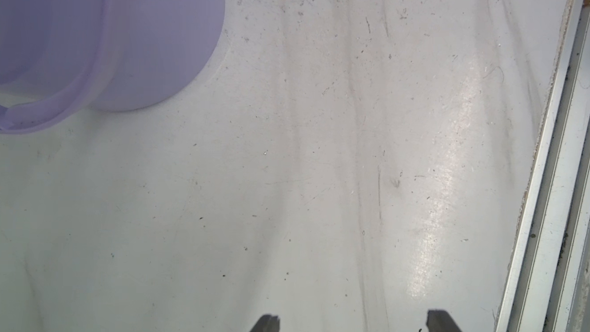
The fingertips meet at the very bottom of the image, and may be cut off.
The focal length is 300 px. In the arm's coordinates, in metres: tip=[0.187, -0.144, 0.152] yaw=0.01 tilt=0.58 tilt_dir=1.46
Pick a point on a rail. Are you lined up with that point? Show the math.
Rail: at (572, 165)
Going straight down, the gripper lands at: (322, 242)
Offset right in the image ≈ 0.219 m
Offset up in the image ≈ 0.058 m
Image right, in the arm's axes = (cos(yaw), sin(yaw)) = (cos(0.01), sin(0.01)) = (1.000, 0.010)
Image up, in the arm's axes = (-sin(yaw), cos(yaw)) = (-0.010, 1.000)
Move = offset right * image right + offset up * image up = 0.219 * (1.000, 0.010) + 0.058 * (-0.010, 1.000) = (0.218, 0.060) m
Goal = tip + move = (0.187, -0.144) + (0.218, 0.060) = (0.405, -0.084) m
Distance to move = sqrt(0.218^2 + 0.060^2) = 0.226 m
Lined up (within 0.02 m)? 0.226 >= 0.02, so no
